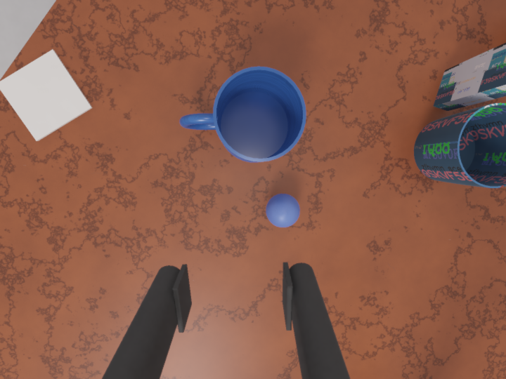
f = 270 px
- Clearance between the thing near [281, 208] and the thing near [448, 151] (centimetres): 16.0 centimeters
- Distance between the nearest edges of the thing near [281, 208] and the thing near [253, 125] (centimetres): 4.1 centimeters
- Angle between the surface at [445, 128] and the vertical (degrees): 2 deg
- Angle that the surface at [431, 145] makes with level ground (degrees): 87 deg
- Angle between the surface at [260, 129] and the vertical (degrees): 90 deg
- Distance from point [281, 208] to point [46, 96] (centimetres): 29.4 centimeters
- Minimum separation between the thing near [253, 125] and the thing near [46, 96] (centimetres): 11.6 centimeters
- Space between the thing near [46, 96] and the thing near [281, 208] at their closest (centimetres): 23.1 centimeters
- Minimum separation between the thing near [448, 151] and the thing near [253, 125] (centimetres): 15.7 centimeters
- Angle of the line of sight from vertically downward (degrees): 6 deg
